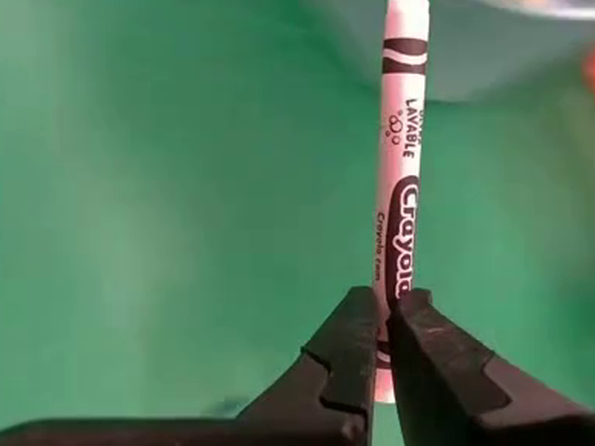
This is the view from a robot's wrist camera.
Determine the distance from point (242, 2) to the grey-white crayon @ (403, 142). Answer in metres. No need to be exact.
Somewhere around 0.18 m.
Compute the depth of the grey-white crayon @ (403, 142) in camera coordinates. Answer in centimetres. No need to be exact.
Around 9 cm.
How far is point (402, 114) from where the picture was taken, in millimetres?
94 mm.
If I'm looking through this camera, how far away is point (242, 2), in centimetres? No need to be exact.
I'd say 24 cm.
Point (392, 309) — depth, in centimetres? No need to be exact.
10 cm.
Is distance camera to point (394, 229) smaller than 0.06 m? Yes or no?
no
